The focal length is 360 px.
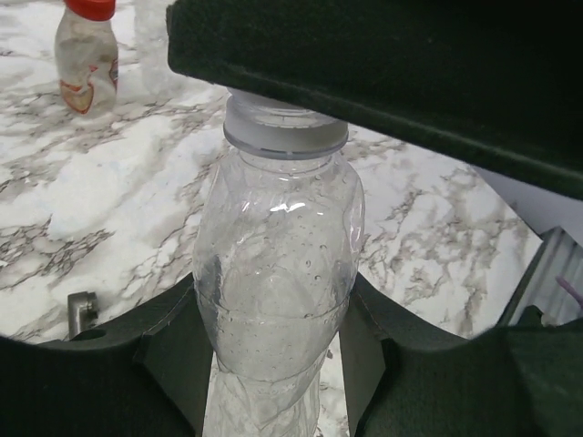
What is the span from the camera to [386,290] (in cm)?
45.0

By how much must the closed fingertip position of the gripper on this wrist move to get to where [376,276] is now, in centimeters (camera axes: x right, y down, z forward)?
(11.1, 4.9, 30.5)

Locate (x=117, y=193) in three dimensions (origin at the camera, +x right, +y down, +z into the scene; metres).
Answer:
(-0.188, -0.031, 0.376)

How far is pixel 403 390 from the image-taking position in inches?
2.30

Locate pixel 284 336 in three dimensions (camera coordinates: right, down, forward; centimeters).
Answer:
(-0.3, 3.1, 9.7)

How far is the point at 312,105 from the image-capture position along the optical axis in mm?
66

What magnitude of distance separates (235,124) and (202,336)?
0.067 meters

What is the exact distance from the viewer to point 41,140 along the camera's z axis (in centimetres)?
37.1

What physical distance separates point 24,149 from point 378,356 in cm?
42.2

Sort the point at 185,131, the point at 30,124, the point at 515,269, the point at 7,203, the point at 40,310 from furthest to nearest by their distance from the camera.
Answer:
the point at 515,269 > the point at 185,131 > the point at 30,124 > the point at 7,203 > the point at 40,310

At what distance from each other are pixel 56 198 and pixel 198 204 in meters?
0.138

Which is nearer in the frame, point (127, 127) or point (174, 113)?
point (127, 127)

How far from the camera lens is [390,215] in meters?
0.512

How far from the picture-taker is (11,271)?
0.309m

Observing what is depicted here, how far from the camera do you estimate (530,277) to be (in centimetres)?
56.6

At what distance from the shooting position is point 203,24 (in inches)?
2.57

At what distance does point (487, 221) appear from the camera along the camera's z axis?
1.934 ft

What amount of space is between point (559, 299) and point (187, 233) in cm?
58.2

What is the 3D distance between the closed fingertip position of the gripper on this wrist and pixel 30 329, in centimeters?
26.8

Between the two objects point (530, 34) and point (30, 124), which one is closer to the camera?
point (530, 34)

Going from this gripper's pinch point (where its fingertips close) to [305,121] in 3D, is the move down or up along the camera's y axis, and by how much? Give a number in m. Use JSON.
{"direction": "up", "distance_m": 0.042}

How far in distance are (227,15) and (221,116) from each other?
0.436m

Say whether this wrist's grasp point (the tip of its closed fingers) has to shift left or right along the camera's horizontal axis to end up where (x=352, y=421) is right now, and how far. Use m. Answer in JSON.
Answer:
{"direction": "right", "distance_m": 0.024}

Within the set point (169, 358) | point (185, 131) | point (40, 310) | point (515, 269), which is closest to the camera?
point (169, 358)

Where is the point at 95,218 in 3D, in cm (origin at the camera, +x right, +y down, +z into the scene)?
(-20.0, -0.5, 35.6)

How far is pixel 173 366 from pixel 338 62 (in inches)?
3.00

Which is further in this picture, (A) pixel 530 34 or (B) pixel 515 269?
(B) pixel 515 269
